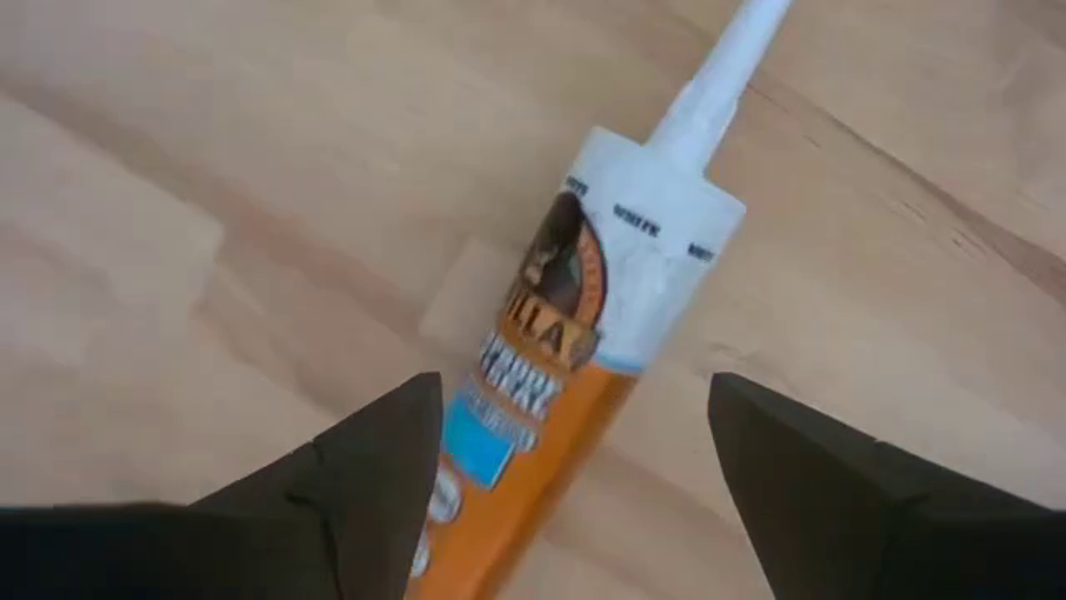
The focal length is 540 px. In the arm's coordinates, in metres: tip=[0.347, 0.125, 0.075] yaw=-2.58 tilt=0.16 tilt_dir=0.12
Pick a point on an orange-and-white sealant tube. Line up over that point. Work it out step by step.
Orange-and-white sealant tube: at (638, 225)
Spot straight below the gripper: (586, 347)
Offset right in the picture ~ 0.011 m
Offset up in the picture ~ 0.030 m
Picture right, in the arm's axes = (cos(yaw), sin(yaw)) = (cos(-2.58), sin(-2.58)) = (-0.846, -0.533)
Picture up, in the arm's axes = (-sin(yaw), cos(yaw)) = (0.533, -0.846)
Move = offset right * picture right + offset up * picture up = 0.011 * (-0.846, -0.533) + 0.030 * (0.533, -0.846) = (0.007, -0.031) m
Goal = tip + move = (0.347, 0.125) + (0.007, -0.031) = (0.354, 0.094) m
Length of the move = sqrt(0.007**2 + (-0.031)**2) = 0.032 m
Already lined up (within 0.02 m)? 0.032 >= 0.02, so no
